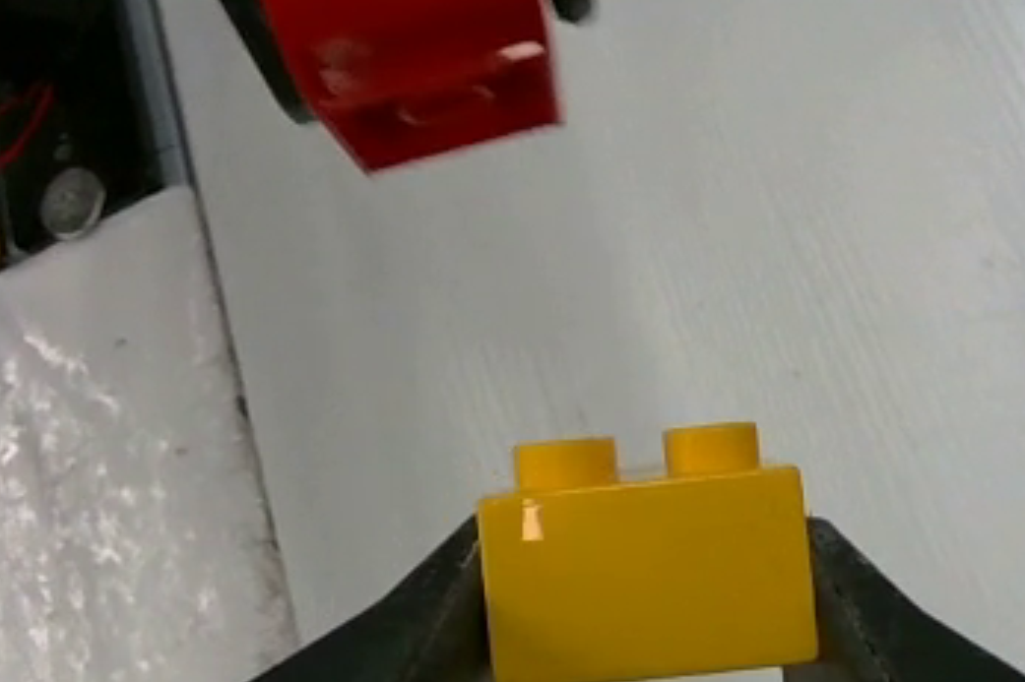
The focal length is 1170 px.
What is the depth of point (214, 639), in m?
0.412
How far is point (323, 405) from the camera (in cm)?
41.7
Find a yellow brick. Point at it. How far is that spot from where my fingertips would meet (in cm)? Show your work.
Where the fingertips would meet: pixel (651, 539), depth: about 14.9 cm
Yellow brick: pixel (648, 571), depth: about 11.3 cm
Ahead = object depth - fingertip depth = 11.3 - 14.9 = -3.6 cm
Right of the fingertips: about 0.0 cm
Down from the fingertips: about -0.2 cm
Distance = sqrt(ahead^2 + right^2 + down^2) = sqrt((-3.6)^2 + 0.0^2 + (-0.2)^2) = 3.6 cm
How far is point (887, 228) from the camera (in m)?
0.369
